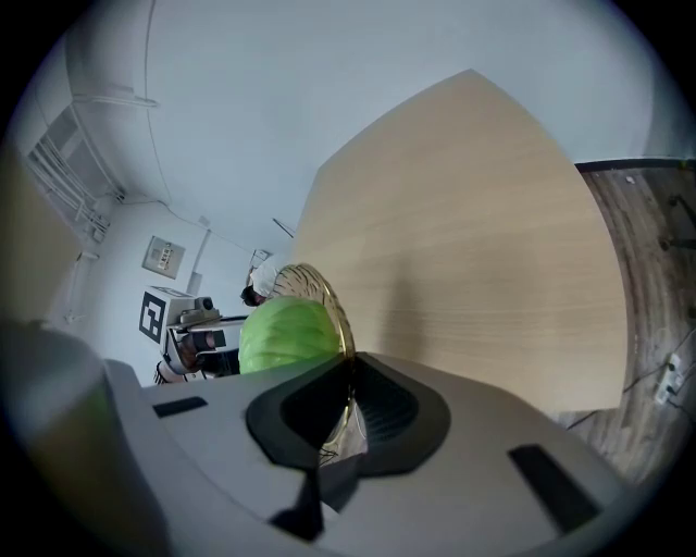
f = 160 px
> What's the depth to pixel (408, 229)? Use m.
around 0.318m
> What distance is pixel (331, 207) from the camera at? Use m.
around 0.605m
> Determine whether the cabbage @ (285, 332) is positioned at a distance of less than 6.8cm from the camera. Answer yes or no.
no
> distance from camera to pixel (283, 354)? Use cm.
around 10.6cm
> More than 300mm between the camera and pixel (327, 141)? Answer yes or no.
yes
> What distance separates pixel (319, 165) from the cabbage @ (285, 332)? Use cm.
around 112.5cm
